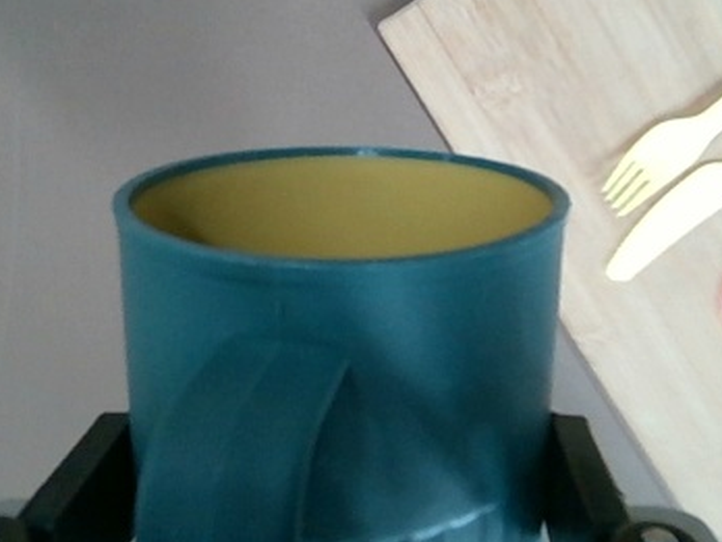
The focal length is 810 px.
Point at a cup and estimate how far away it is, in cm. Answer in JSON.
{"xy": [339, 389], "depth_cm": 10.6}
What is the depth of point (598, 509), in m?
0.120
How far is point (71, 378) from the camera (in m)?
0.391
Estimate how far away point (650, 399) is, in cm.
40.4
